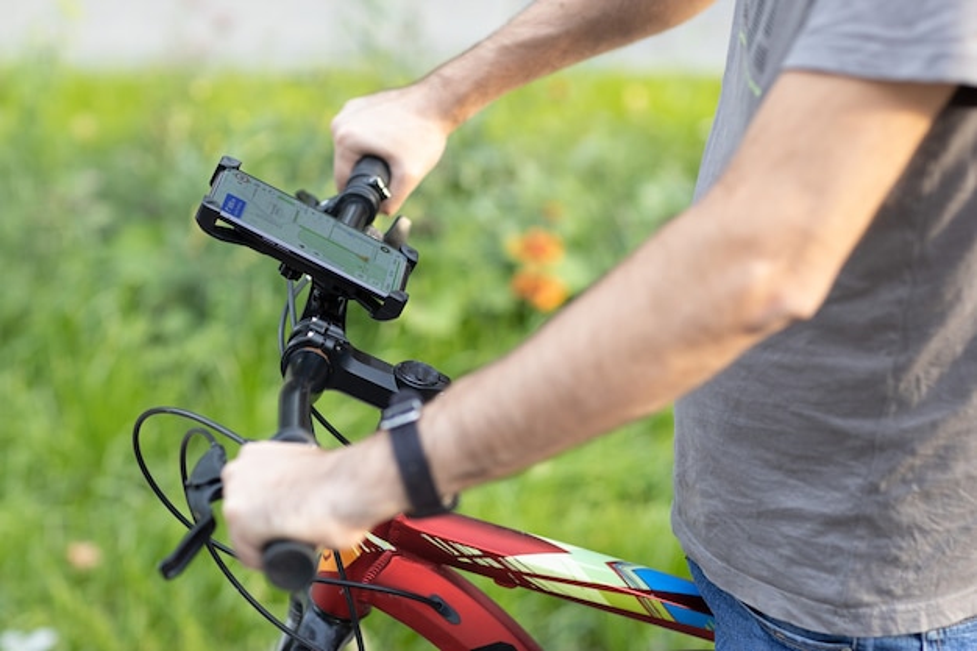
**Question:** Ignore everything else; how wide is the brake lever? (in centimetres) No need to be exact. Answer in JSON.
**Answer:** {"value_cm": 2}

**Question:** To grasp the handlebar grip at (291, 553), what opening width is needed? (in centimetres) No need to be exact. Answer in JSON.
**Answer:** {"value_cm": 3}

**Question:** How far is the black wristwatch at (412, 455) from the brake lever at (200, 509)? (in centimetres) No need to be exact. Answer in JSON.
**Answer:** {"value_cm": 17}

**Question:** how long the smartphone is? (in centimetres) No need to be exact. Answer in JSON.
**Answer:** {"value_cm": 16}

